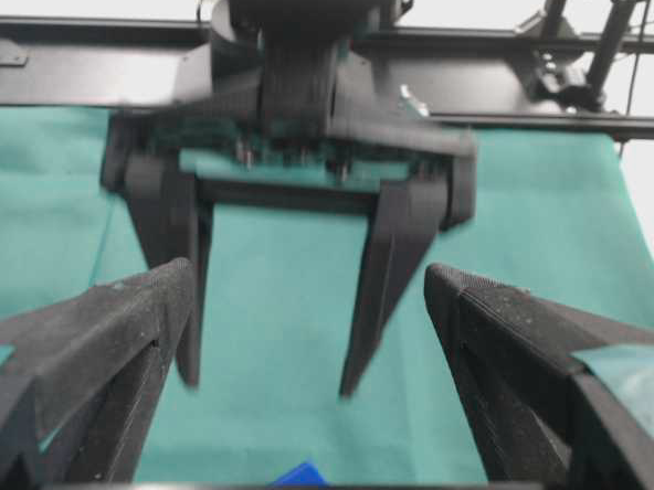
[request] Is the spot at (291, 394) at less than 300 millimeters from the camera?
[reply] No
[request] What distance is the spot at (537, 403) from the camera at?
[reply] 105 millimeters
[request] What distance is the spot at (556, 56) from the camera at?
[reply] 798 millimeters
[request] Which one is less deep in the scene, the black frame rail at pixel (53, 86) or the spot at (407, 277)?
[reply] The spot at (407, 277)
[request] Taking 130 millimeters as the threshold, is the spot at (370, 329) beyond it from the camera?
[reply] Yes
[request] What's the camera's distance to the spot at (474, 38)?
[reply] 792 millimeters
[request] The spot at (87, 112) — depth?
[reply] 659 millimeters
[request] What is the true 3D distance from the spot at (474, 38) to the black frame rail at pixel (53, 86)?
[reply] 457 millimeters
